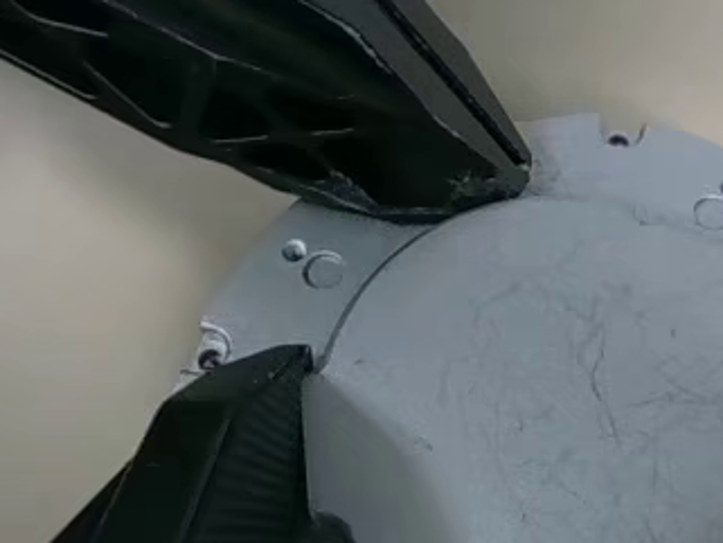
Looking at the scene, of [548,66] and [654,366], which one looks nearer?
[654,366]

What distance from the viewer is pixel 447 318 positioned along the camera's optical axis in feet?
0.322

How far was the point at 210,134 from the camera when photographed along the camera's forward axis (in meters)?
0.102

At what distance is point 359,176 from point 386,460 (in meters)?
0.034

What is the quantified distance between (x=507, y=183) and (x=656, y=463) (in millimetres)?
36

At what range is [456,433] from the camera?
0.092m

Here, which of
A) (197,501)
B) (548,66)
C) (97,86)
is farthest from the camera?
(548,66)

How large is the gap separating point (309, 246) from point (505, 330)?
27mm

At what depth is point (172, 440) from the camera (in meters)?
0.074

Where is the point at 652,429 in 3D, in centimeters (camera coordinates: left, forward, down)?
(-3.0, 8.9, 1.6)

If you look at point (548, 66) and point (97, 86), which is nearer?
point (97, 86)

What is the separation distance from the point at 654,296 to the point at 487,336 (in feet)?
0.063

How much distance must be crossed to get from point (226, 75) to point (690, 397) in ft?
0.192

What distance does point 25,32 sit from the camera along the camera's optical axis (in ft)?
0.315

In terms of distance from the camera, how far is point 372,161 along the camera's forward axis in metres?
0.104

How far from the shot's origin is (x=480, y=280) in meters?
0.100

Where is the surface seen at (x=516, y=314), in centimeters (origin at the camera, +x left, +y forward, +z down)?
(-1.7, 9.7, 0.5)

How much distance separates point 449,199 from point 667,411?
0.114 ft

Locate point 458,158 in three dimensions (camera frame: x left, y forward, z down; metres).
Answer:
(-0.011, 0.102, -0.013)

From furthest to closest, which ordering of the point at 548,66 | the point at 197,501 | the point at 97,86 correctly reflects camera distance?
1. the point at 548,66
2. the point at 97,86
3. the point at 197,501

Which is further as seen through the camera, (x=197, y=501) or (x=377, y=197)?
(x=377, y=197)

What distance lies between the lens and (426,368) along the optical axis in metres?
0.096

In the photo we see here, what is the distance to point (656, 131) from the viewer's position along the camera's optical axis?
0.114 metres
